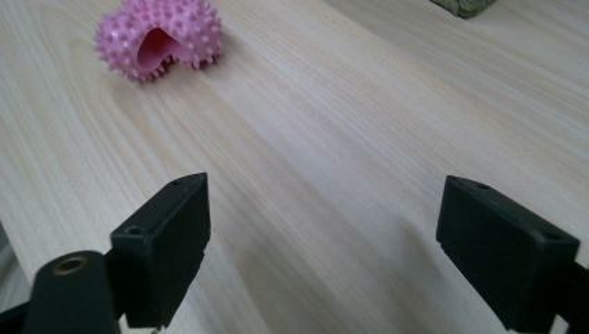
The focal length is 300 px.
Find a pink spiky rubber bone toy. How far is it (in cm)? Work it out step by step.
Location: (154, 31)
Endpoints: (95, 40), (220, 40)
Apparent size = 220 - 95 = 125 px
Real size ≈ 5.6 cm
Distance = focal length * real size / apparent size = 300 * 5.6 / 125 = 13.4 cm
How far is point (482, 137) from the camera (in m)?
0.13
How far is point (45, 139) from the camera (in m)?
0.15
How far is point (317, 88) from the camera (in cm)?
14.8
